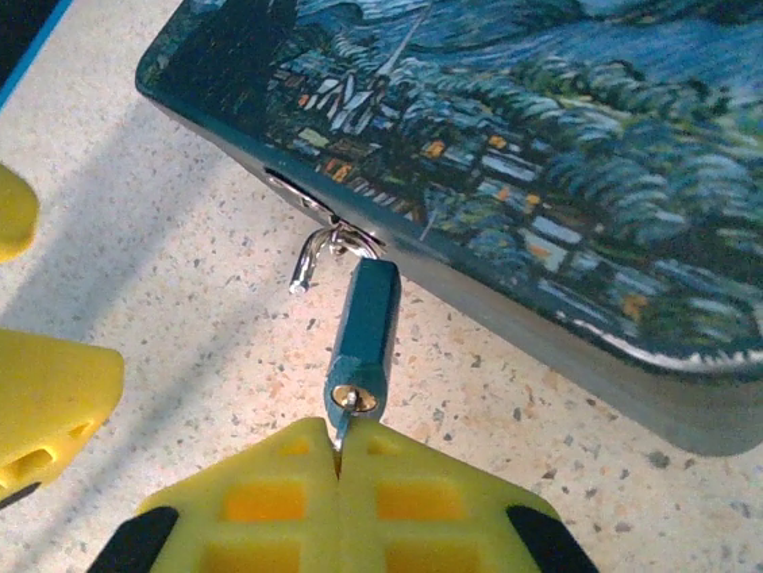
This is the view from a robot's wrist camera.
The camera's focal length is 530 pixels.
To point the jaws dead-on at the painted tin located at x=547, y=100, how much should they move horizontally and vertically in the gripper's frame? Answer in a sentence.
The lateral and vertical move bringing the gripper in line with the painted tin is 0.030 m to the right and 0.058 m up.
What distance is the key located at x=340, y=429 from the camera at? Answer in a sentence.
The image puts the key at a depth of 0.087 m.
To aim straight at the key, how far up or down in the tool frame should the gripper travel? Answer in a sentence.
In the wrist camera image, the vertical offset of the key from the gripper's pointing line is 0.008 m up.
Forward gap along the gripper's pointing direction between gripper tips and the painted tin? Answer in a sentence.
In the gripper's forward direction, the gap from the tips to the painted tin measures 0.010 m.
